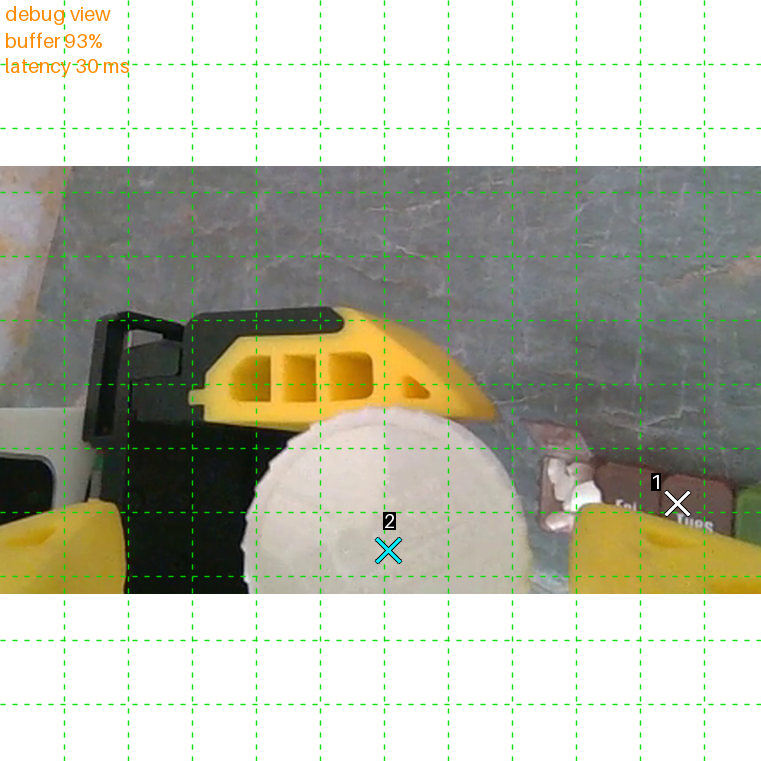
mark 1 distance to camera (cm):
29.1
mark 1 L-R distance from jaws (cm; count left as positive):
-14.7
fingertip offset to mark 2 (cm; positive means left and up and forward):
(-0.6, -0.1, -0.2)
